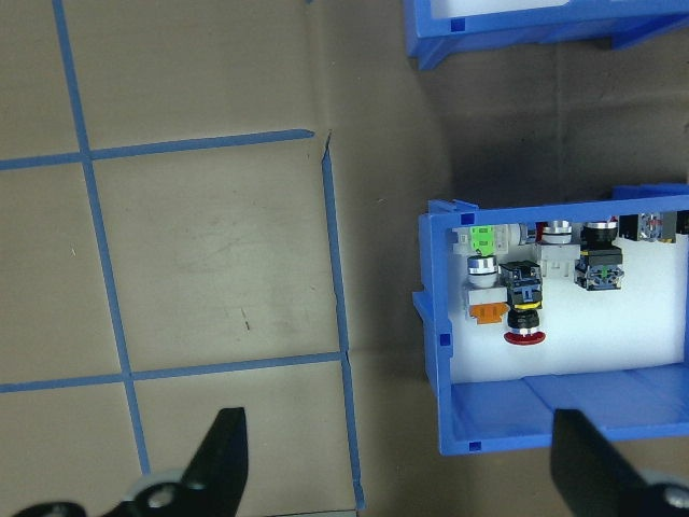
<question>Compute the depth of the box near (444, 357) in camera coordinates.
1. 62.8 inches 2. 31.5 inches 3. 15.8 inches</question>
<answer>3</answer>
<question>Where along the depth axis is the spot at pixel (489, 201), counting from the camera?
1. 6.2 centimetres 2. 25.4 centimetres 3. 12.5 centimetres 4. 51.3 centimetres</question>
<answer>4</answer>
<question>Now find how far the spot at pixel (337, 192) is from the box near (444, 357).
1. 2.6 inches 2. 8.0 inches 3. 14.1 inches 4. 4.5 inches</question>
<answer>2</answer>
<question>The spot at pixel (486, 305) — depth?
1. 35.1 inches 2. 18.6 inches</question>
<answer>2</answer>
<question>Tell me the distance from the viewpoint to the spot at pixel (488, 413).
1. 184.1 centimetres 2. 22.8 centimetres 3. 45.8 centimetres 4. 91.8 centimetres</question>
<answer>3</answer>
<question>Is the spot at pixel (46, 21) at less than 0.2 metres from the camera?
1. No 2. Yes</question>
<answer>1</answer>
